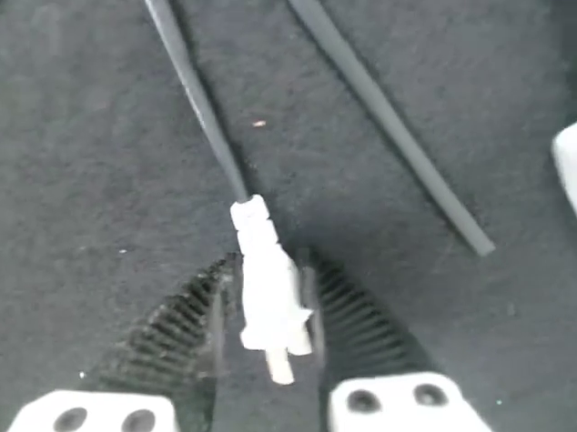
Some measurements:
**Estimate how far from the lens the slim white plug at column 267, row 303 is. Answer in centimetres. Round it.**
Its depth is about 11 cm.

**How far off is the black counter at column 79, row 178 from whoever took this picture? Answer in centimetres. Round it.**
That's 11 cm.

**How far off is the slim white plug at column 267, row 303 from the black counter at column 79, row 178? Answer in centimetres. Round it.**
6 cm

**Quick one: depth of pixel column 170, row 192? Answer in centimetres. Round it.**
Maybe 11 cm.

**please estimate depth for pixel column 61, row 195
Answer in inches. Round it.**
Roughly 4 in from the viewpoint.

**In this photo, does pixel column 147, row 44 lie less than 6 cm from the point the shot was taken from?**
No.

